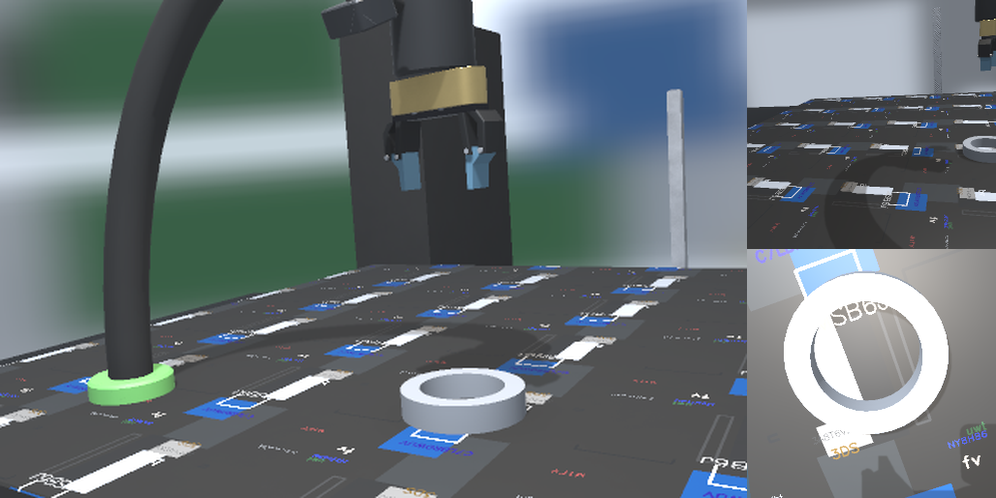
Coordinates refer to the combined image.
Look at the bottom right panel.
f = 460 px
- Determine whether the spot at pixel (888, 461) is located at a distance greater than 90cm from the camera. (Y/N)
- N
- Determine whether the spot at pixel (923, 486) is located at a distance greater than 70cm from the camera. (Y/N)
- N
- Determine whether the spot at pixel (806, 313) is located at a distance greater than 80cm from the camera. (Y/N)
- N
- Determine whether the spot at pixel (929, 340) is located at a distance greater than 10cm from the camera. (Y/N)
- Y
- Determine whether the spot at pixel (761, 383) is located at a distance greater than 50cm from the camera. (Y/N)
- N
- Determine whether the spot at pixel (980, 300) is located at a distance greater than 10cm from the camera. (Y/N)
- Y
